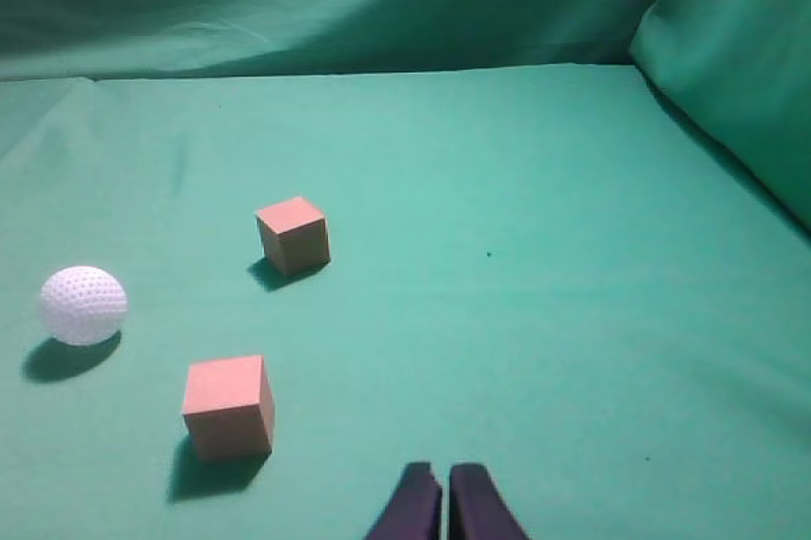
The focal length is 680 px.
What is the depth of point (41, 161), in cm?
48.8
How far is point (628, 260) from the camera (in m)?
0.36
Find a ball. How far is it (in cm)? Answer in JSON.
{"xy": [83, 304], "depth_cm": 30.9}
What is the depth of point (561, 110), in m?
0.51
